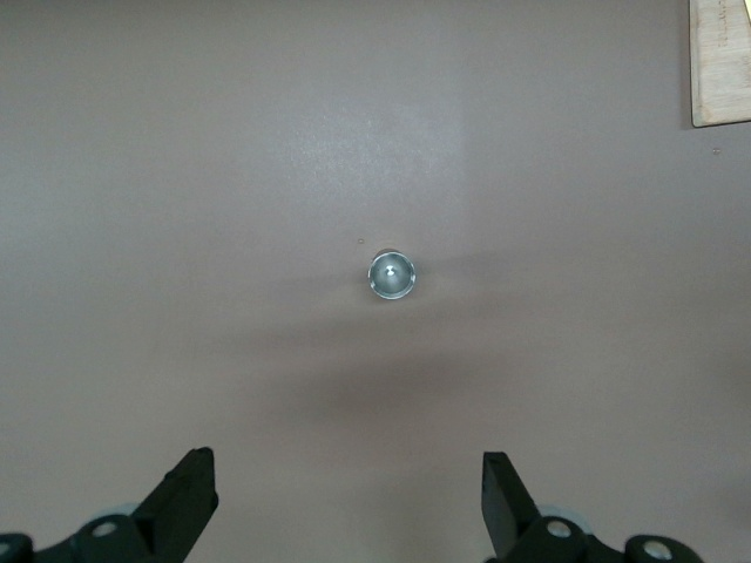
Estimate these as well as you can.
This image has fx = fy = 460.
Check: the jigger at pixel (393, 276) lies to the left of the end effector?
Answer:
no
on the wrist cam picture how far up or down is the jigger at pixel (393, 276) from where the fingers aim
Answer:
4.6 cm up
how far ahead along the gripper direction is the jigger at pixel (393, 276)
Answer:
30.8 cm
